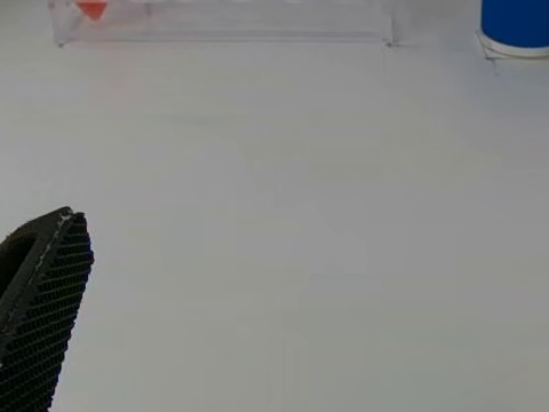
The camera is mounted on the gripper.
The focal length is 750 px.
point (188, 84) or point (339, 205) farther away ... Point (188, 84)
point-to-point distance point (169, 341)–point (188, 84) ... 22.6cm
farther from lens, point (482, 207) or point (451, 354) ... Point (482, 207)
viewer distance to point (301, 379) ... 27.5cm
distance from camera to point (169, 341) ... 29.4cm
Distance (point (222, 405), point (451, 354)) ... 9.0cm
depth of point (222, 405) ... 26.6cm
